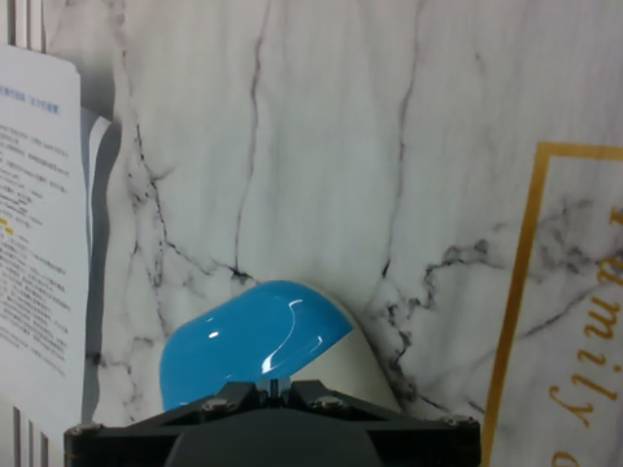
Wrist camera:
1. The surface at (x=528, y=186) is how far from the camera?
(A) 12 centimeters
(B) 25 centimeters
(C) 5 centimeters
B
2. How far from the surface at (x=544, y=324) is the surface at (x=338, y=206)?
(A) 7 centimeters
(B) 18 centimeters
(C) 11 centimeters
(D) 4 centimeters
C
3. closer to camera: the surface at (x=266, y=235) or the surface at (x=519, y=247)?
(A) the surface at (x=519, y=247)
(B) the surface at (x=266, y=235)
A
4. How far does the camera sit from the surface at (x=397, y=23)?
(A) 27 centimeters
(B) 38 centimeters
A
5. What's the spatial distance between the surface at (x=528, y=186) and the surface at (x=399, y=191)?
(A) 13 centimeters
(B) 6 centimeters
B
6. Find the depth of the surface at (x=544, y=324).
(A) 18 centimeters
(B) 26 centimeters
B
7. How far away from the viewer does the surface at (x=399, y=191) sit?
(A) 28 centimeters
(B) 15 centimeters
A
